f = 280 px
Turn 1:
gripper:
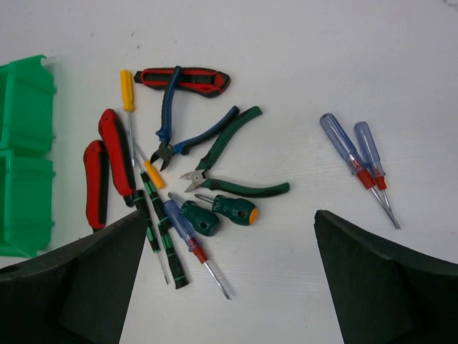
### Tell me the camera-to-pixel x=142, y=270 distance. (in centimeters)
43.1 centimetres

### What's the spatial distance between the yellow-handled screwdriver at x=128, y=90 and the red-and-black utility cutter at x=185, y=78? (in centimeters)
10.6 centimetres

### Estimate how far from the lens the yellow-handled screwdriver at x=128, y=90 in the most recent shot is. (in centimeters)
44.7 centimetres

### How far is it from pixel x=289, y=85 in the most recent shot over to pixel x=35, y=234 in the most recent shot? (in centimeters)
47.1 centimetres

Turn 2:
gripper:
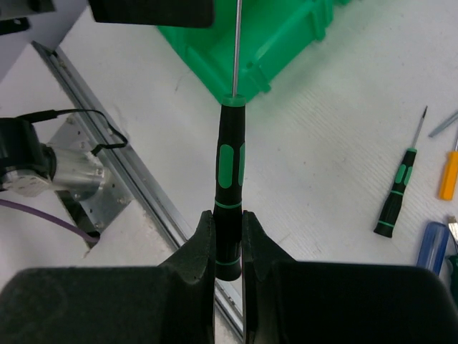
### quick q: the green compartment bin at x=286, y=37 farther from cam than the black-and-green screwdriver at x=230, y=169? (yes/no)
Yes

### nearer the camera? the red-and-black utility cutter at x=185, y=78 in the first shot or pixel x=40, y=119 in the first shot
The red-and-black utility cutter at x=185, y=78 in the first shot

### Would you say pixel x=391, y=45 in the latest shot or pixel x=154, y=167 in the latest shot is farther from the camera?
Pixel x=154, y=167 in the latest shot

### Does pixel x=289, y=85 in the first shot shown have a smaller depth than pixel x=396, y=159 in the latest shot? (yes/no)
No

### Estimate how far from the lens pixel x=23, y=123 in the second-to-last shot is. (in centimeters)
45.8 centimetres

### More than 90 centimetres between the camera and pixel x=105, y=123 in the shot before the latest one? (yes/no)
No

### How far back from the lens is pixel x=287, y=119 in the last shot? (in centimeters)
35.2 centimetres

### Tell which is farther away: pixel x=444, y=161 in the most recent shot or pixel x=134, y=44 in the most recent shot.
Pixel x=134, y=44 in the most recent shot

